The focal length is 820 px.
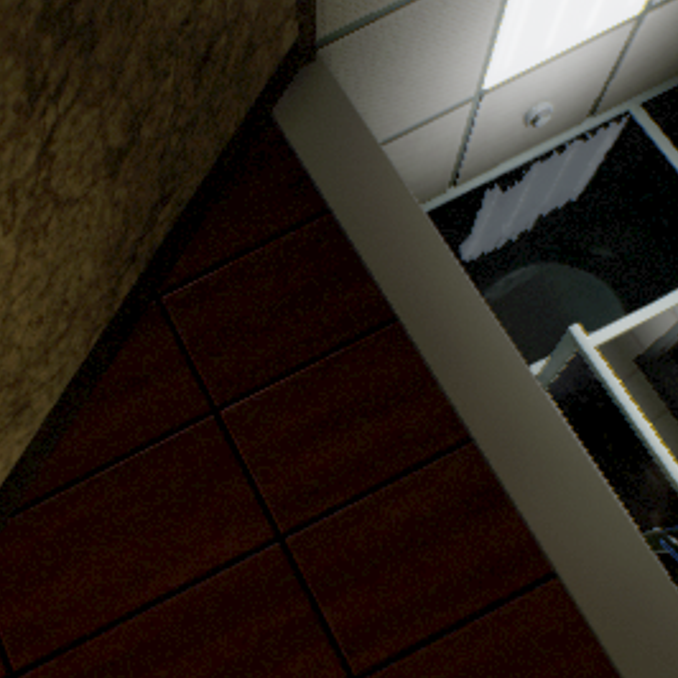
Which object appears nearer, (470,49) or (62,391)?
(62,391)

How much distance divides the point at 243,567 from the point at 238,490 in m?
0.26

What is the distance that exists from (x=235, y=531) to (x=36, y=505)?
711 millimetres

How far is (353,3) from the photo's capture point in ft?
10.9

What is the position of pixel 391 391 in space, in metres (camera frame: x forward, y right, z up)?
(2.91, 0.16, -0.19)

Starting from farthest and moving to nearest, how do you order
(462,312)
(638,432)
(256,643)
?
(638,432) > (462,312) > (256,643)

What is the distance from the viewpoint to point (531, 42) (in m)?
4.33

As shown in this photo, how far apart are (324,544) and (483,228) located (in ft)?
10.2

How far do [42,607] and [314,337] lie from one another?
1.34 metres

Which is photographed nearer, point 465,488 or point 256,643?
point 256,643

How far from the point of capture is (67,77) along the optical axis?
189 centimetres

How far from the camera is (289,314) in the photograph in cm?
300

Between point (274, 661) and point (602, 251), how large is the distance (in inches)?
143

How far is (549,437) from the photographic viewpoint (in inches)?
112

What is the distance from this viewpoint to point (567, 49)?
15.2 feet

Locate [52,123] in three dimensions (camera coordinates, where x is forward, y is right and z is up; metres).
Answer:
(1.91, -0.70, 0.52)

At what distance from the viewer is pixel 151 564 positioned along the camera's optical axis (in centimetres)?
267

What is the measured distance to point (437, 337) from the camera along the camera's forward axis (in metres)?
2.95

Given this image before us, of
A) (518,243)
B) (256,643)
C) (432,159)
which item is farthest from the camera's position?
(518,243)

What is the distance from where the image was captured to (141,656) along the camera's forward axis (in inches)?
101

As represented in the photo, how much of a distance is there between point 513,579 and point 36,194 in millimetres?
1880

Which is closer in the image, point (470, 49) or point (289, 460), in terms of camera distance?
point (289, 460)

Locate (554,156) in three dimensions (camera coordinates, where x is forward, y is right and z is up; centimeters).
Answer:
(555, 133, 115)
